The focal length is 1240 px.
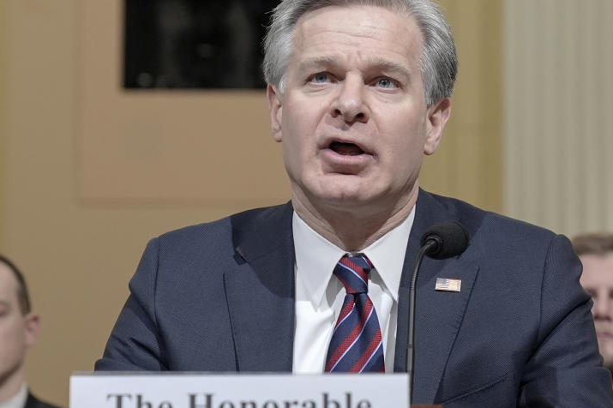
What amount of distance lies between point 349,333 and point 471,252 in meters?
0.30

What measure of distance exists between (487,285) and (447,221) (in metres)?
0.15

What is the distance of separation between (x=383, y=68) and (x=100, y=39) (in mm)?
4476

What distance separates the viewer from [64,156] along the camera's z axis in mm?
6543

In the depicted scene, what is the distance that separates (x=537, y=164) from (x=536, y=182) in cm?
9

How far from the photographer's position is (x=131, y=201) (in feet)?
21.5

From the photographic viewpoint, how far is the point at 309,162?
7.61 feet

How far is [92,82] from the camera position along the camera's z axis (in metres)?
6.57

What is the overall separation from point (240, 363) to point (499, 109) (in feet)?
14.7

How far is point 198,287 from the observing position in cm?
238

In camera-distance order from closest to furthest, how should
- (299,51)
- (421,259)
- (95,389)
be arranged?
(95,389) → (421,259) → (299,51)

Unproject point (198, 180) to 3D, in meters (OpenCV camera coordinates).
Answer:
(-0.57, -0.12, 6.56)

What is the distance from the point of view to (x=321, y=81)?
7.79 ft

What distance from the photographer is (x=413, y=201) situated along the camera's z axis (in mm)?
2506

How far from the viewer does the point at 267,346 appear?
228 cm

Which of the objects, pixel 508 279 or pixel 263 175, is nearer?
pixel 508 279

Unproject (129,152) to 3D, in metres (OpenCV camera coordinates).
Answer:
(-0.93, -0.27, 6.57)

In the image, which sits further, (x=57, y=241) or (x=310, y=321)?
(x=57, y=241)

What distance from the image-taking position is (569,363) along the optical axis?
2.20 meters

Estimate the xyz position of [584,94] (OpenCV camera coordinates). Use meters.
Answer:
(1.45, -0.57, 6.50)

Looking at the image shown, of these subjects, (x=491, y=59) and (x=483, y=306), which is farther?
(x=491, y=59)

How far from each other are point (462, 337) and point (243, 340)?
40 centimetres

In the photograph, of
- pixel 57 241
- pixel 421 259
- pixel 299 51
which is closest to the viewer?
pixel 421 259
